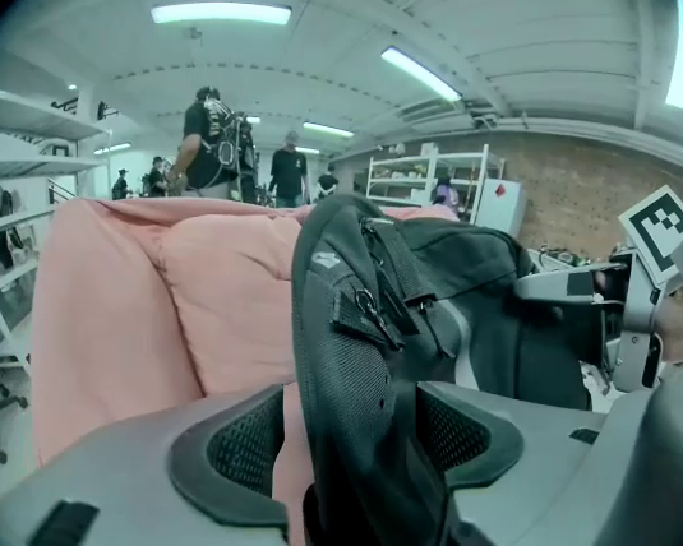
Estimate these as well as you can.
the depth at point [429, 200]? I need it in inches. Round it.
Maybe 126in.
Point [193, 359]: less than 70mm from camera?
no
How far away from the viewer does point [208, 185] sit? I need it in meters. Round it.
About 1.05m.
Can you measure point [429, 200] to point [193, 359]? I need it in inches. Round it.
Close to 148in.
